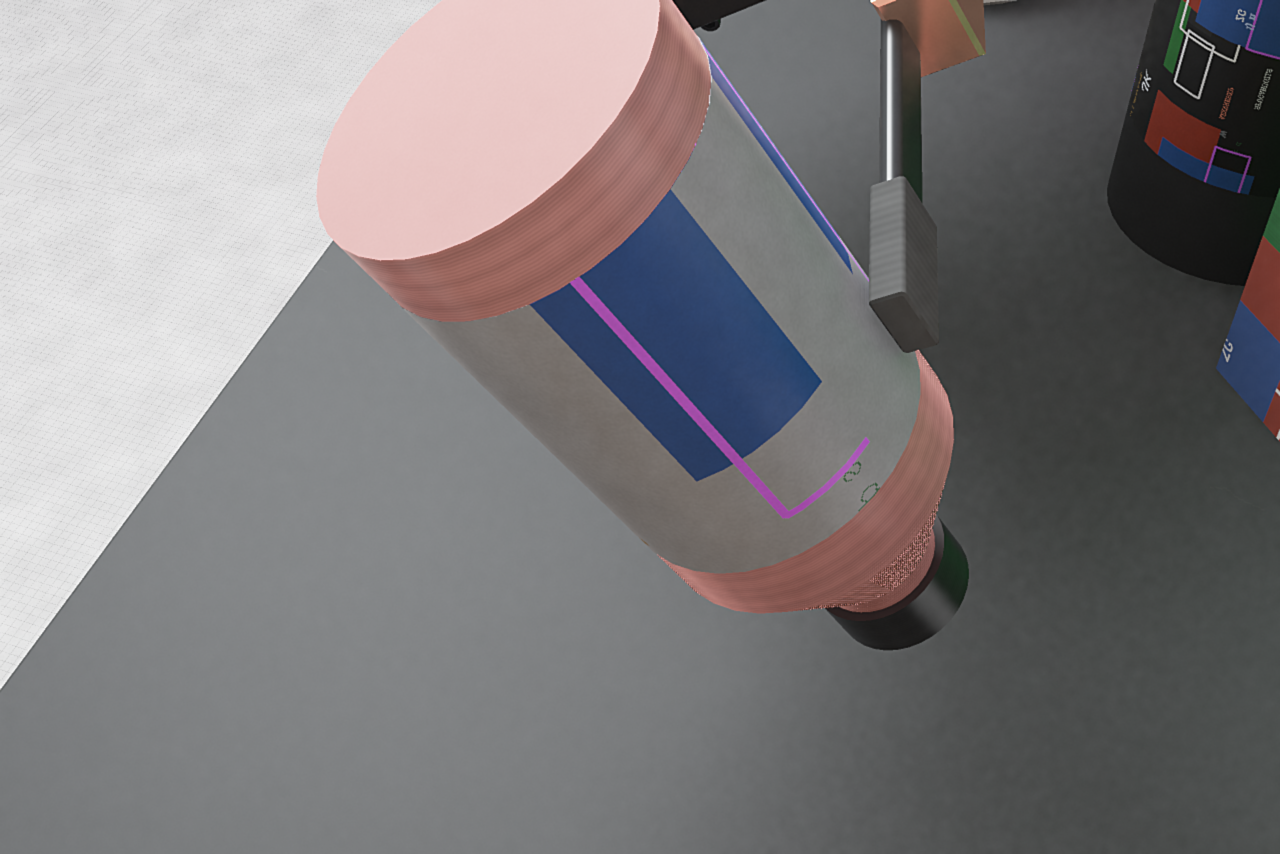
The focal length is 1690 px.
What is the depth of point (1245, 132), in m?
0.556
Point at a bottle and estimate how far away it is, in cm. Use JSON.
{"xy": [653, 303], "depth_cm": 24.8}
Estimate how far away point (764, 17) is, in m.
0.714
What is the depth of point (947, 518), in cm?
52.6
